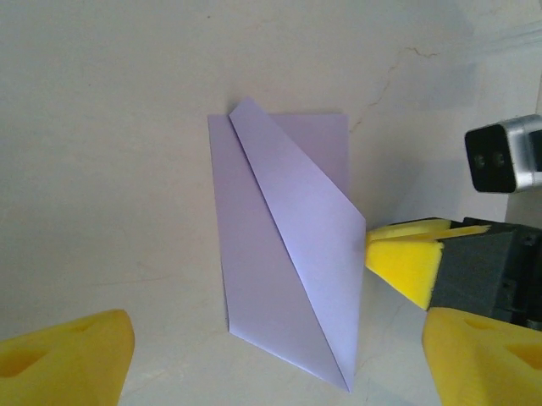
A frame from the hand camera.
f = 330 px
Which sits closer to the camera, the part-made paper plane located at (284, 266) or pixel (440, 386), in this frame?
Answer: Pixel (440, 386)
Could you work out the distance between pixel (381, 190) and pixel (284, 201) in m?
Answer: 0.100 metres
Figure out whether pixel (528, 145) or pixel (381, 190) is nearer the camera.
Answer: Pixel (528, 145)
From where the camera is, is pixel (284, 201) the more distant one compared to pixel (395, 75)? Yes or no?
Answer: No
